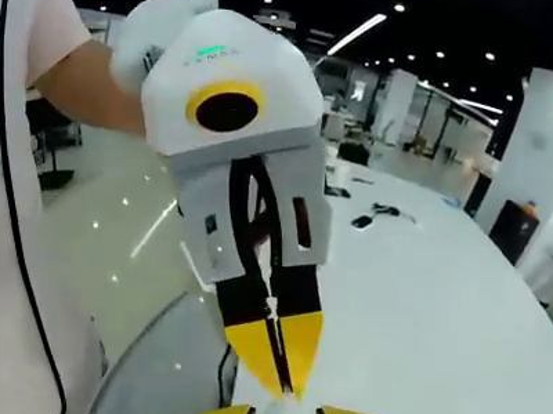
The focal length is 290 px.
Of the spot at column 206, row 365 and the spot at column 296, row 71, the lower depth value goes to the spot at column 296, row 71.
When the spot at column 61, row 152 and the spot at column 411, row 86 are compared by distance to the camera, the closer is the spot at column 61, row 152.
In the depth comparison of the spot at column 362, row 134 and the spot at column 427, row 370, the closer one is the spot at column 427, row 370.
